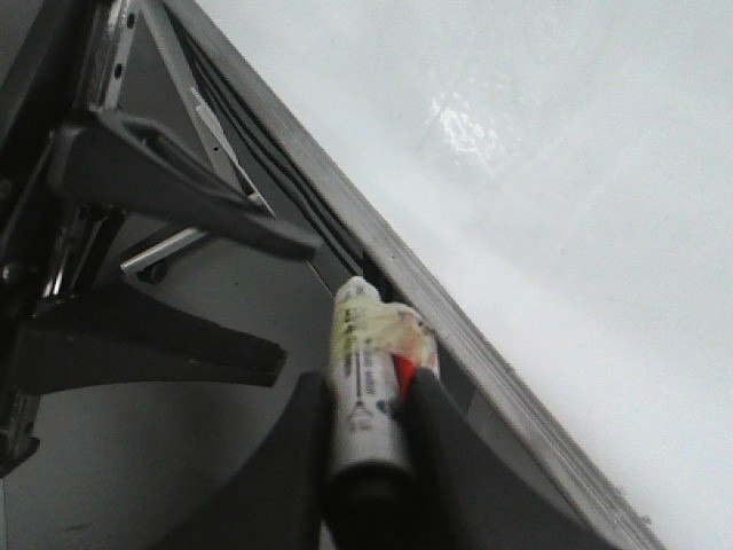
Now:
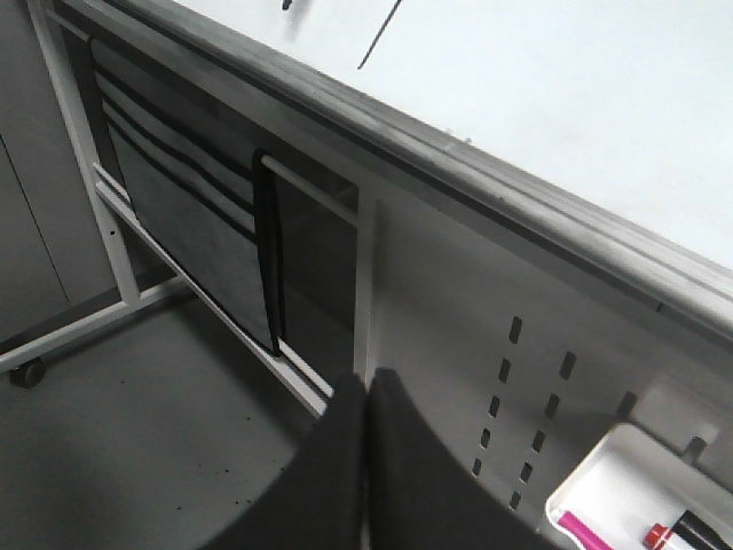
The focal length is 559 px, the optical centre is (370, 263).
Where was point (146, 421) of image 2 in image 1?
[253, 331]
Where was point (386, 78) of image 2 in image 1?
[542, 363]
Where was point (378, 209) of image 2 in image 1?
hidden
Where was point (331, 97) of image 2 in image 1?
[465, 356]
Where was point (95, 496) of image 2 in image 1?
[214, 398]
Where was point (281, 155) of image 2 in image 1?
hidden
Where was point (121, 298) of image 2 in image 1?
hidden
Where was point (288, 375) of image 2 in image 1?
hidden
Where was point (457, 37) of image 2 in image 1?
[656, 358]
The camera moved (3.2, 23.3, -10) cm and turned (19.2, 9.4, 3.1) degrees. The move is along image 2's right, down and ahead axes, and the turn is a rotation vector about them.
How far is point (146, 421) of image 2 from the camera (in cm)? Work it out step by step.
In image 1: (253, 331)
Lens distortion: small
With the camera's turn undone = (253, 331) rotated by (-19.2, -9.4, -3.1) degrees = (143, 558)
Parallax in y = 558 − 421 = 137 px
Pixels from centre = 558 − 263 = 295 px
Depth = (focal length × move down − pixels from centre × move ahead) / parallax = (559 × 23.3 − 295 × (-10)) / 137 = (13024.7 − (-2950)) / 137 = 15974.7 / 137 = 116.6 cm
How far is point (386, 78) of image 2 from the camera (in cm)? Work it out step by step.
In image 1: (542, 363)
Lens distortion: small
With the camera's turn undone = (542, 363) rotated by (-19.2, -9.4, -3.1) degrees = (470, 560)
Parallax in y = 560 − 78 = 482 px
Pixels from centre = 560 − 263 = 297 px
Depth = (focal length × move down − pixels from centre × move ahead) / parallax = (559 × 23.3 − 297 × (-10)) / 482 = (13024.7 − (-2970)) / 482 = 15994.7 / 482 = 33.2 cm
